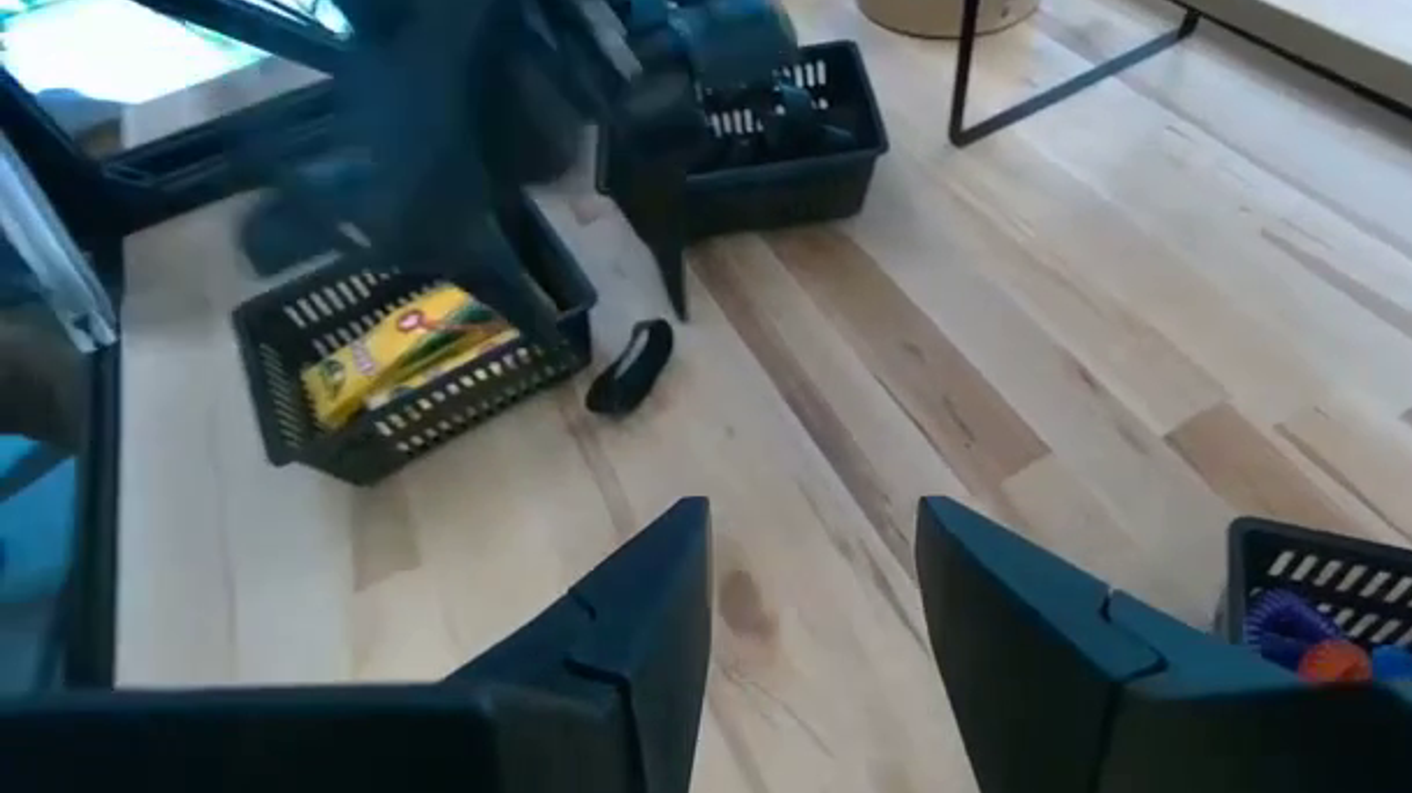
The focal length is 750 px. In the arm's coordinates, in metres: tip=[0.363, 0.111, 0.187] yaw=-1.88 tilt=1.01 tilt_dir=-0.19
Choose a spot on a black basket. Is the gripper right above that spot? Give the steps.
Black basket: pixel (311, 314)
Going straight down, the gripper lands at: (890, 775)
Error right in the image ≈ -0.272 m
Error up in the image ≈ 0.209 m
Image right, in the arm's axes = (cos(yaw), sin(yaw)) = (cos(-1.88), sin(-1.88)) = (-0.304, -0.953)
Image up, in the arm's axes = (-sin(yaw), cos(yaw)) = (0.953, -0.304)
Move = error right × image right + error up × image up = -0.272 × (-0.304, -0.953) + 0.209 × (0.953, -0.304) = (0.282, 0.196) m
Goal = tip + move = (0.363, 0.111) + (0.282, 0.196) = (0.645, 0.307) m
Distance to move = √(0.282² + 0.196²) = 0.343 m
Lined up (within 0.02 m)? 0.343 ≥ 0.02, so no
